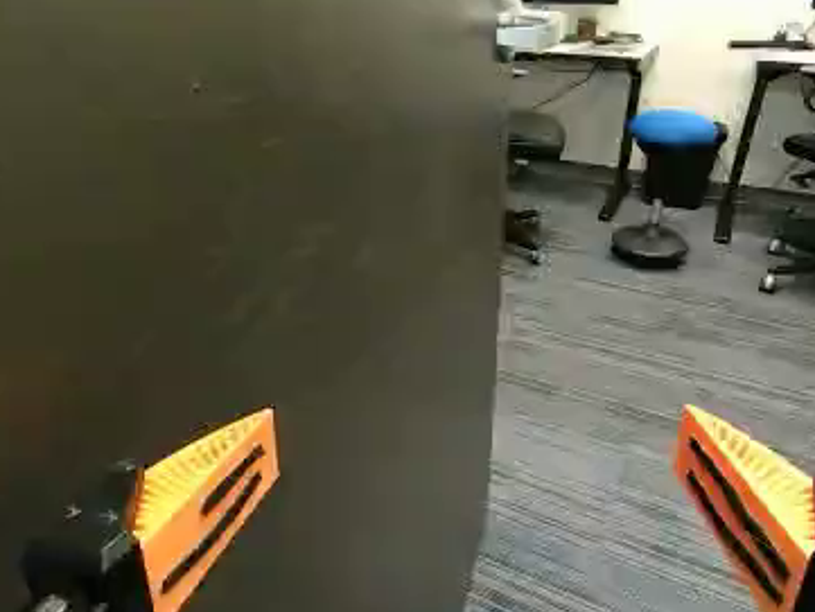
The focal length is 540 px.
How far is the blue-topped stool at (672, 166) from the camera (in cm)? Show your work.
Real size ≈ 60.6 cm
Opposite edges: (657, 266), (681, 110)
Size in the image = √((681 − 657)² + (266 − 110)²) = 158 px
Distance = focal length × real size ÷ size in the image = 540 × 60.6 ÷ 158 = 207.1 cm
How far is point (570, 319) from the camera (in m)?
1.939
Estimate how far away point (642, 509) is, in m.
1.248
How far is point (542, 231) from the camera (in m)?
2.598
